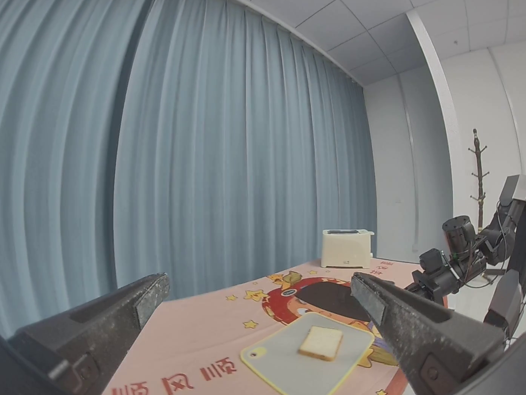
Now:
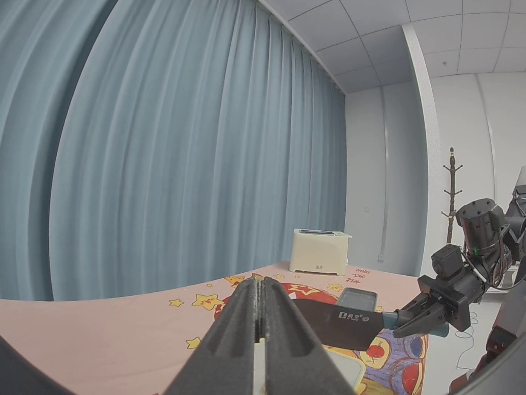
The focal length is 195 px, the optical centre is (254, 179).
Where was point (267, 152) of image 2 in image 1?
[293, 158]
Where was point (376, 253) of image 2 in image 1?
[410, 242]
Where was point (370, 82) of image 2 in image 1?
[386, 71]
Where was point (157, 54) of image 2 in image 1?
[182, 86]
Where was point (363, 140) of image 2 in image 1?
[386, 130]
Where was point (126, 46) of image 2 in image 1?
[154, 85]
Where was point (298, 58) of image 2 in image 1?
[311, 61]
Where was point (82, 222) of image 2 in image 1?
[140, 241]
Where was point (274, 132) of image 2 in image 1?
[298, 139]
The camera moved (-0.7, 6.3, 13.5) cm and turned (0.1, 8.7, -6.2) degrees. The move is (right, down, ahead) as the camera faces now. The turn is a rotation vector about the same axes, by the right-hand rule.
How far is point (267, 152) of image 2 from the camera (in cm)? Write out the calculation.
Same point in image 1: (293, 158)
Lens distortion: small
With the camera's turn undone = (293, 158) rotated by (-0.1, -8.7, 6.2) degrees = (265, 161)
Parallax in y = 161 - 152 = 9 px, too small to triangulate
Estimated depth ~ 152.2 cm
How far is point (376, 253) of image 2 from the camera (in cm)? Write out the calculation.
Same point in image 1: (410, 242)
Lens distortion: too large to triangulate
Estimated depth ~ 249.1 cm
